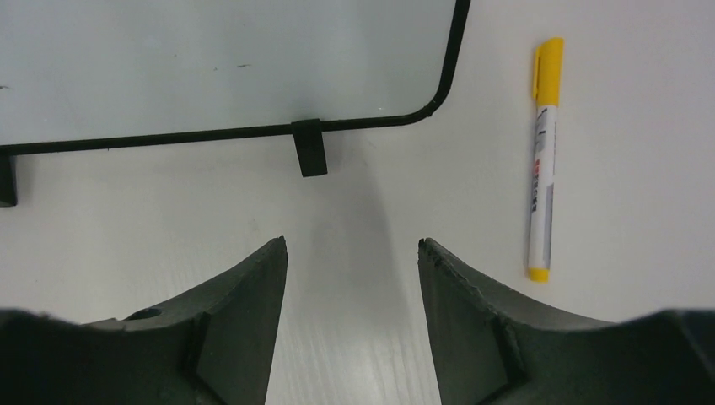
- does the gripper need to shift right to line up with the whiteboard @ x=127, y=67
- no
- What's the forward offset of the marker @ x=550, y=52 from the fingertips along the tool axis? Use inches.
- 5 in
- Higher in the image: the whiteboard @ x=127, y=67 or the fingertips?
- the whiteboard @ x=127, y=67
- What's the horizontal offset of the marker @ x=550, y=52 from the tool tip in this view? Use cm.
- right: 12 cm
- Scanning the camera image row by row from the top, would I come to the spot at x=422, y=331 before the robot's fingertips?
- no
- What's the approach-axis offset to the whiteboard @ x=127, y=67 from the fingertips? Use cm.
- 5 cm
